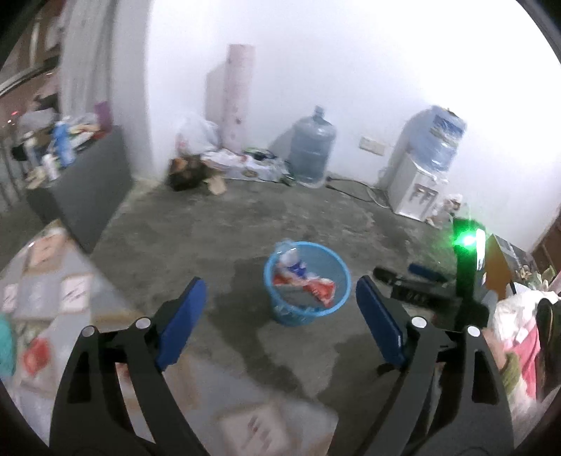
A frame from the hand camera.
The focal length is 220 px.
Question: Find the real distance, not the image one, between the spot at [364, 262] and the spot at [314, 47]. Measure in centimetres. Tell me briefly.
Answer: My estimate is 122.5 cm.

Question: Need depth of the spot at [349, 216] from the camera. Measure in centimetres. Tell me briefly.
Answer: Estimated at 117.2 cm.

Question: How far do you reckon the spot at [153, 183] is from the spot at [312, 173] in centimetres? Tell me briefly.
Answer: Looks like 97.8 cm.

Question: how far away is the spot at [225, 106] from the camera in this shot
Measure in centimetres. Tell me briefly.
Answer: Around 116.0 cm.

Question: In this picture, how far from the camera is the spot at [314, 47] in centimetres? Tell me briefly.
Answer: Depth: 94.4 cm.

